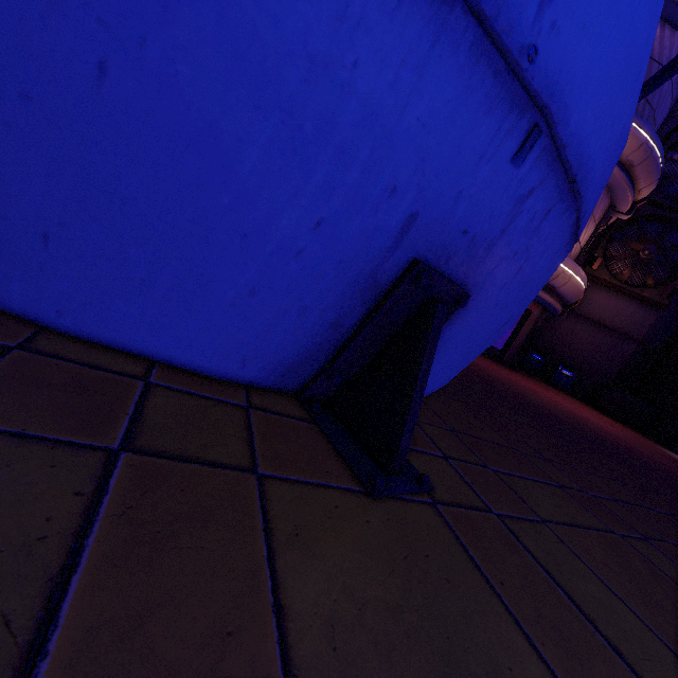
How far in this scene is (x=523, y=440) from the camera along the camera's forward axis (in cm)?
363

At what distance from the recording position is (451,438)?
2586 millimetres

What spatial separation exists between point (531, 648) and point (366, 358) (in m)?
1.23

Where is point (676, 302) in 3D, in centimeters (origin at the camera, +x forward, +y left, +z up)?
(1764, -1756, 190)

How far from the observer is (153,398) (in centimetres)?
133

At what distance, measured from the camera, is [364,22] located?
40.8 inches

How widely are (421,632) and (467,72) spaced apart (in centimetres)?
180

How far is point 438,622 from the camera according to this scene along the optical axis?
1.00 m

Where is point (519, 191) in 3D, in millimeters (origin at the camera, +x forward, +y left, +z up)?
(1605, -855, 700)

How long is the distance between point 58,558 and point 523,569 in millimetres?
1647

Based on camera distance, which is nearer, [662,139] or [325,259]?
[325,259]

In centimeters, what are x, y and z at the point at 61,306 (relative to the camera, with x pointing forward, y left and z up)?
(135, 110, 13)

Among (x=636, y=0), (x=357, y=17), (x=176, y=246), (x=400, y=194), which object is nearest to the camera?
(x=357, y=17)

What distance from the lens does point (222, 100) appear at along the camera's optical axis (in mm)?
1036

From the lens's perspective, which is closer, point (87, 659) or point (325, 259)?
point (87, 659)

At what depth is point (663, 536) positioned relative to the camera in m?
2.82

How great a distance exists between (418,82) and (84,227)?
1256 mm

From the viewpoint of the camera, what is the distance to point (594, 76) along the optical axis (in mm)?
1552

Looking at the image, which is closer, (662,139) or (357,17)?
(357,17)

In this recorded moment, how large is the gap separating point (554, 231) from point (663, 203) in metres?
21.5

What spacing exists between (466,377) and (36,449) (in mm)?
5894

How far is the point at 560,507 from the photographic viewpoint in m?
2.31

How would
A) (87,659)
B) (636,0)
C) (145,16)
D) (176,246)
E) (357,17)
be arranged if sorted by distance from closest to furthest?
(87,659), (145,16), (357,17), (176,246), (636,0)
